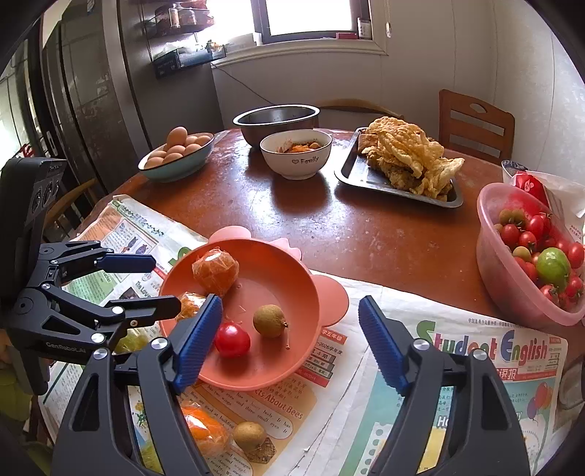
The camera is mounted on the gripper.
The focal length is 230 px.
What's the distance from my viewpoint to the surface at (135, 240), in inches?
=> 11.1 inches
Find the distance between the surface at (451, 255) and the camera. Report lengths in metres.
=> 0.213 metres
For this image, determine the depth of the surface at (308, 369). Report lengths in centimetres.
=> 15.4 centimetres
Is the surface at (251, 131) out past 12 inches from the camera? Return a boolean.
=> True
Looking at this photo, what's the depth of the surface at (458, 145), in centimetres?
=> 70.9 centimetres
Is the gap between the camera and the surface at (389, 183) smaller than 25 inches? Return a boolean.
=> True
